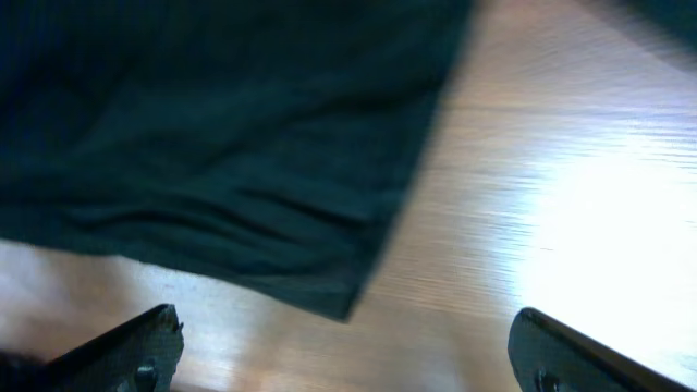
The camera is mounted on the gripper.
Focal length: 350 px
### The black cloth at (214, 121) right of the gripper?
No

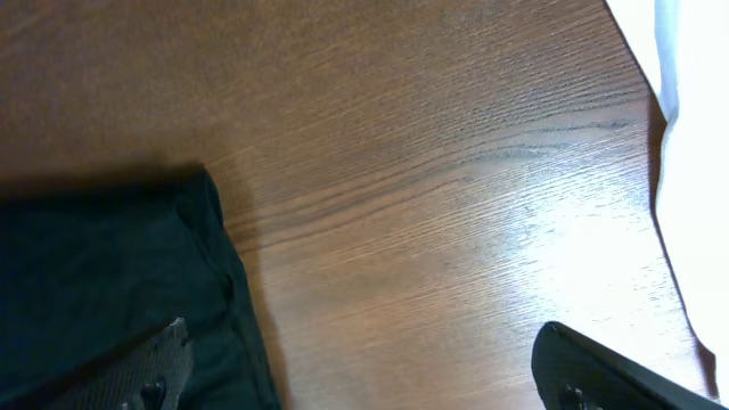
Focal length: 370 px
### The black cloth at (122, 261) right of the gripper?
No

